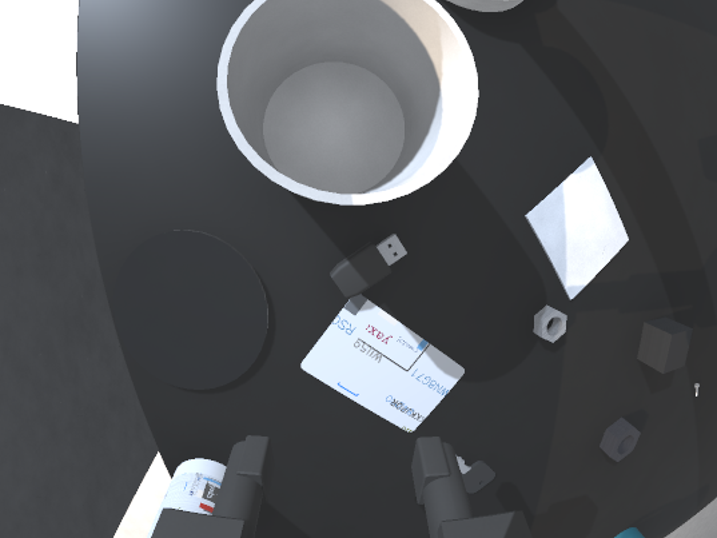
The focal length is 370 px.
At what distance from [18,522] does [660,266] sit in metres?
0.79

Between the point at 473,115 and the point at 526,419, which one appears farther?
the point at 526,419

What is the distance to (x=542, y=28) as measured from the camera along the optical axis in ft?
0.61

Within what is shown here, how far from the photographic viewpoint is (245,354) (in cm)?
19.5

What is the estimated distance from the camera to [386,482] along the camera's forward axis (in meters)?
0.23

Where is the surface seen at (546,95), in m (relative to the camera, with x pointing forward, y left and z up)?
(0.193, -0.116, 0.106)

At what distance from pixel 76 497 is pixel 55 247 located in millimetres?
452

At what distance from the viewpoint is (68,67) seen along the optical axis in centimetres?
68.6

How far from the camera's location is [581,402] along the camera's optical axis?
0.24 metres

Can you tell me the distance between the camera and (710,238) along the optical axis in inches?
9.13

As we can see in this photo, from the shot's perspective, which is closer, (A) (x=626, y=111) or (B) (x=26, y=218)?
(A) (x=626, y=111)

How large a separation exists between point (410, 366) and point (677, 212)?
24.8 cm

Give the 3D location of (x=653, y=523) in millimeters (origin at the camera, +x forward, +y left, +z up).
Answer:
(312, -413, -336)

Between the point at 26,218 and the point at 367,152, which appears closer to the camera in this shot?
the point at 367,152

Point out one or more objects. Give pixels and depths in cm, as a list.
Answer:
- mug [347, 86]: 17.6 cm
- key [475, 474]: 23.3 cm
- USB stick [367, 266]: 18.8 cm
- nut [554, 327]: 21.7 cm
- tile [578, 227]: 20.9 cm
- card [382, 365]: 21.0 cm

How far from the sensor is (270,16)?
0.10 meters

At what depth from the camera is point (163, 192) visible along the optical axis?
0.584 feet

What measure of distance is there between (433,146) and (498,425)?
19.5 centimetres
